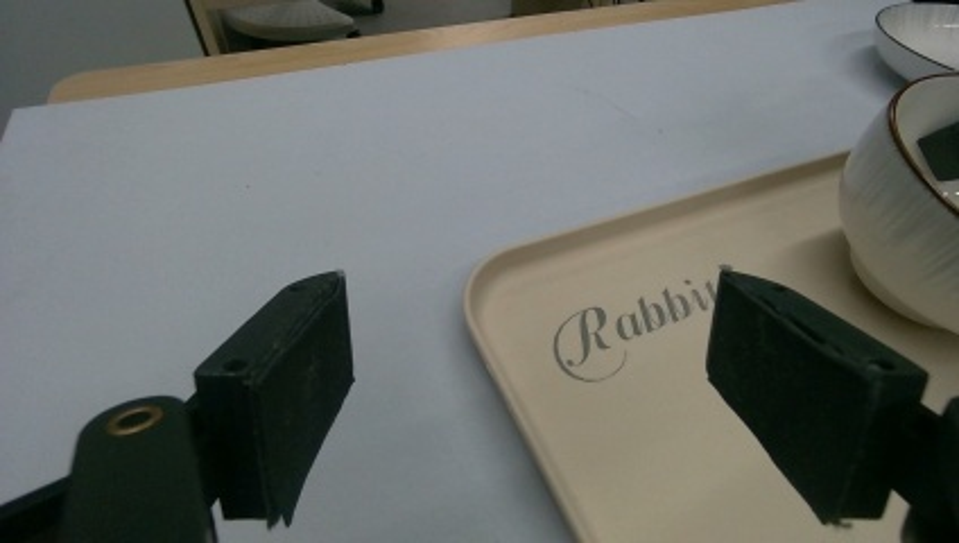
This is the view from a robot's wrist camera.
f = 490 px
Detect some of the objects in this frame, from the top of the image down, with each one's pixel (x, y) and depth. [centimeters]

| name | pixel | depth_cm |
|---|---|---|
| white bowl | [901, 225] | 17.4 |
| beige tray | [593, 340] | 20.1 |

